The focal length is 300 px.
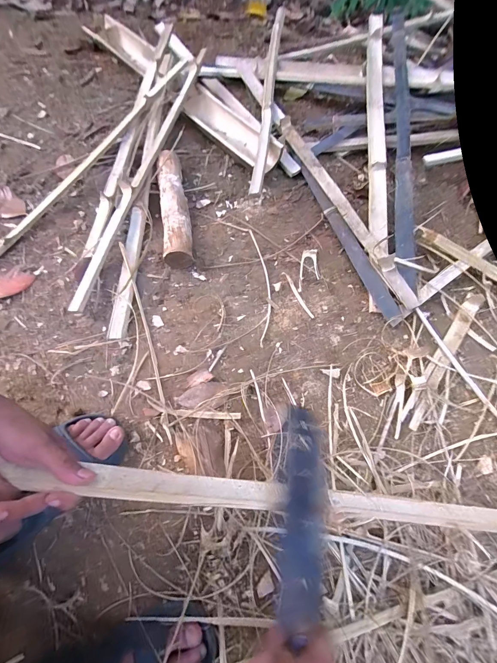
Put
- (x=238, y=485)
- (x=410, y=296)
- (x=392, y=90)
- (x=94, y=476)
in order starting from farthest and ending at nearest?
(x=392, y=90), (x=410, y=296), (x=238, y=485), (x=94, y=476)

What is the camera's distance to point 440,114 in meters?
0.791

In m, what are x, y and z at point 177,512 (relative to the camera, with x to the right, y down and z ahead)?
(-0.114, 0.291, 0.478)

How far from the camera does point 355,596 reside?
0.427 meters

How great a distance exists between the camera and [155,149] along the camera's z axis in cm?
78.3

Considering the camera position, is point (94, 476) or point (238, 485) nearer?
point (94, 476)

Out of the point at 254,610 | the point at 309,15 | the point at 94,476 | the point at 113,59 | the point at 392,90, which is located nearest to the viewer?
the point at 94,476

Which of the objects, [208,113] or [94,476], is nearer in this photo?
[94,476]

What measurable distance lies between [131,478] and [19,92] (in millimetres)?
1332

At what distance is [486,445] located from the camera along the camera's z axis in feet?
1.711

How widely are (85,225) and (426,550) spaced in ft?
3.006

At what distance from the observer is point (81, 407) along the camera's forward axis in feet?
1.799

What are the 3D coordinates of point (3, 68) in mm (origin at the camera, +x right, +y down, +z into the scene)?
(-870, -932, 1082)

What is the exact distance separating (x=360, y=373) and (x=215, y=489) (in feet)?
1.205

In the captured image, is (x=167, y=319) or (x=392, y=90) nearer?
(x=167, y=319)

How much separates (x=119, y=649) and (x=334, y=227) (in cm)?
82.8

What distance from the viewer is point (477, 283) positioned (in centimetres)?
65.4

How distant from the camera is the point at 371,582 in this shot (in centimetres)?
43.0

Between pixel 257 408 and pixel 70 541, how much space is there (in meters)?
0.356

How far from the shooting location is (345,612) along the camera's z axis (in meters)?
0.411

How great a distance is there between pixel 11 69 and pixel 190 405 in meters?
1.342

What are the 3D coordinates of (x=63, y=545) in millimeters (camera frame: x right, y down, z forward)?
(-285, 330, 456)

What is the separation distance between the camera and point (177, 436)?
1.729 ft
